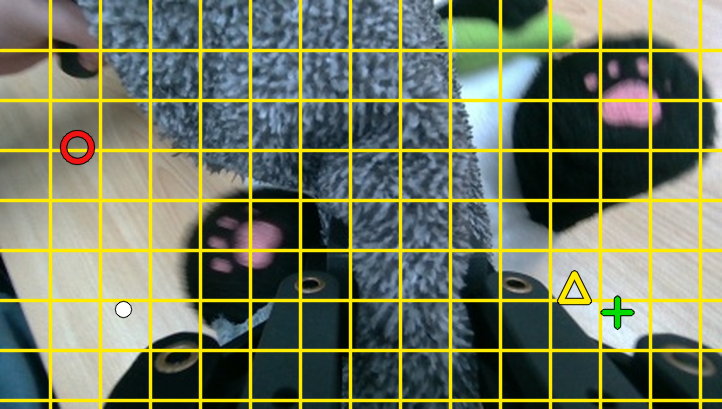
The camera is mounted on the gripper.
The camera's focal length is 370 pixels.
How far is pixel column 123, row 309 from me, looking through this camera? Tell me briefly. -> Somewhere near 23.2 cm.
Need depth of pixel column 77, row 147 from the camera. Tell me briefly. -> 29.5 cm.
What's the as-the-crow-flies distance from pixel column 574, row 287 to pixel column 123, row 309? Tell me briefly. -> It comes to 26.3 cm.
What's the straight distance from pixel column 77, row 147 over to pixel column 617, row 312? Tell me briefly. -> The distance is about 38.3 cm.
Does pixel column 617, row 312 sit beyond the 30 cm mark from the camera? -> No.
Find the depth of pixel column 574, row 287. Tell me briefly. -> Approximately 18.6 cm.
